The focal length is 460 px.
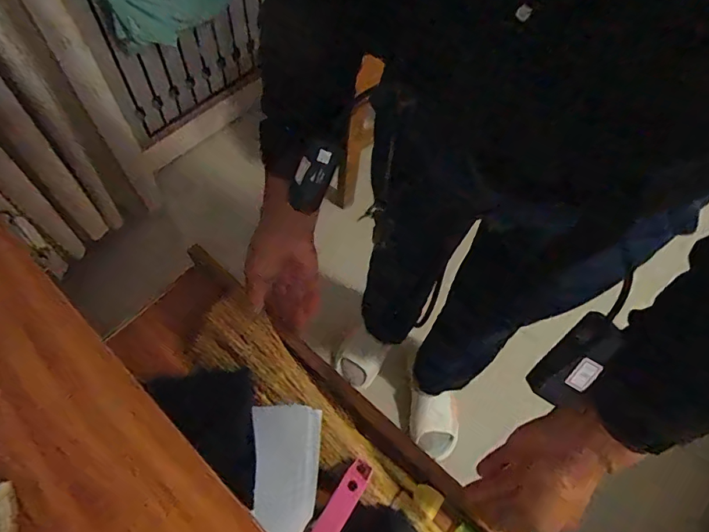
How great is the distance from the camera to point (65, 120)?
1.001m

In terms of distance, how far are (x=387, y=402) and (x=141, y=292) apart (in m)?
0.781

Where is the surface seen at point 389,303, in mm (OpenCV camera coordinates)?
(75, 81, 1017)

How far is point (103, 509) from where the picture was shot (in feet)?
1.253

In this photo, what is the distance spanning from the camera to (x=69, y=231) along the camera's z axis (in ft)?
3.570

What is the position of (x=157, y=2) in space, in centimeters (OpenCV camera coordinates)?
(-47.9, -64.3, 106.8)

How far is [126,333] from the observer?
55.6cm

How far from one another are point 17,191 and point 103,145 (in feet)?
0.831

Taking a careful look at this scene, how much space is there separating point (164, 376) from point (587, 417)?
43.3cm

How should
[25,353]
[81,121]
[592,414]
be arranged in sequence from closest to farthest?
[592,414]
[25,353]
[81,121]

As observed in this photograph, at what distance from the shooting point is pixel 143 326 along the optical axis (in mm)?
570

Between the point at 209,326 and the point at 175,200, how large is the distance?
0.978m

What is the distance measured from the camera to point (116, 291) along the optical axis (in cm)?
125.4

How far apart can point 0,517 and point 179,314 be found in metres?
0.276

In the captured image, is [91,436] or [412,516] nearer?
[91,436]

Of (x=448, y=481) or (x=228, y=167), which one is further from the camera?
(x=228, y=167)

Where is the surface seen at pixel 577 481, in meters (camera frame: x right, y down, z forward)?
(0.165, 0.160, 0.358)

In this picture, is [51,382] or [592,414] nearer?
[592,414]

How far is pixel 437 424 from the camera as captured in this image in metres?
1.051

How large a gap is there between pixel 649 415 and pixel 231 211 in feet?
4.649

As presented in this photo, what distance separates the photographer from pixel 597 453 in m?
0.350

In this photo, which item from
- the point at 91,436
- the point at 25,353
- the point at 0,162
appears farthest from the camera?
the point at 0,162

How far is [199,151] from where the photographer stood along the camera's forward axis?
1.412 meters
